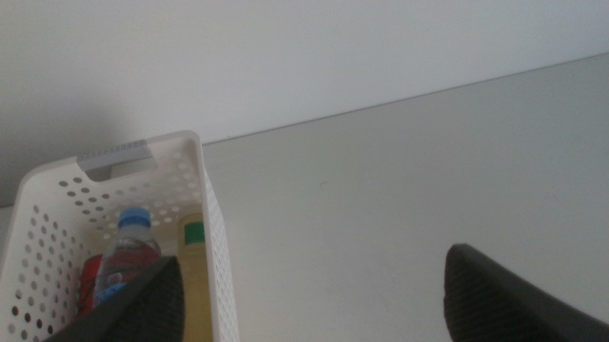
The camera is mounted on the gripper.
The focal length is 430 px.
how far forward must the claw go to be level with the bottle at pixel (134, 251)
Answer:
27.7 cm.
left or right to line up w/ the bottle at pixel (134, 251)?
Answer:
Left.
